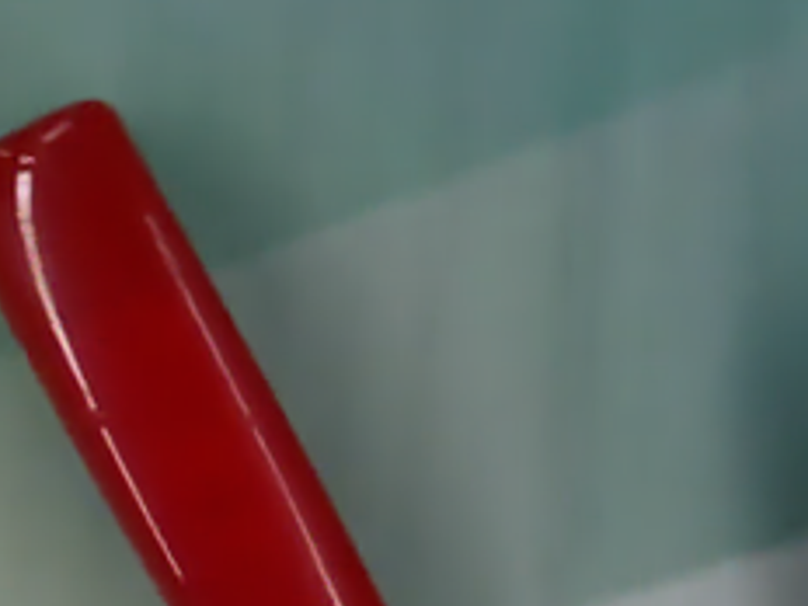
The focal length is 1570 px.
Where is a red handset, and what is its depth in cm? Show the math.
Pixel: (186, 440)
Edges: (119, 517), (287, 424)
Apparent size = √((287 − 119)² + (517 − 424)²) = 192 px
Physical size ≈ 4.7 cm
Depth = focal length × physical size / apparent size = 1570 × 4.7 / 192 = 38.4 cm
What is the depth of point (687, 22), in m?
0.405
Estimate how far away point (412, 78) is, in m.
0.403
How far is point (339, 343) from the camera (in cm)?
41.1
